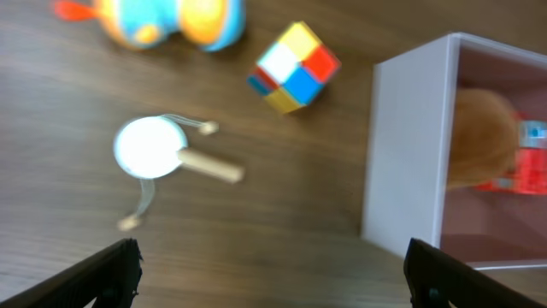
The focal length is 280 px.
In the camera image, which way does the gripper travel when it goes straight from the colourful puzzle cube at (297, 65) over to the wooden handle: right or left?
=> left
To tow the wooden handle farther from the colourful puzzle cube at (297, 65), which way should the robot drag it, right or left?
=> left
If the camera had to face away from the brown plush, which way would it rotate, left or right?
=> left
